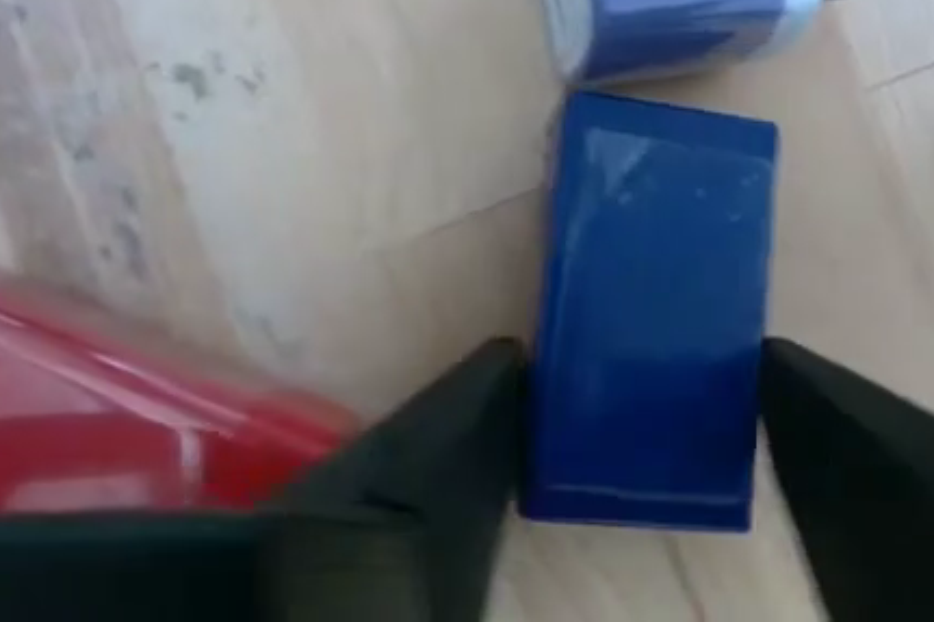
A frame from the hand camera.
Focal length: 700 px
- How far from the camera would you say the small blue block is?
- 4 in.
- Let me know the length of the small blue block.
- 2 in.
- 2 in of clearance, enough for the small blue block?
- Yes.
